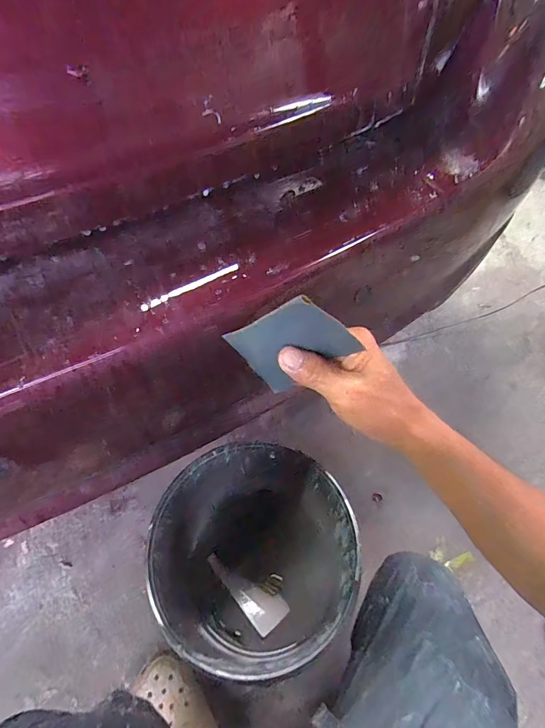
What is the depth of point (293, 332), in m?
0.305
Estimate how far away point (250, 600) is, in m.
0.664
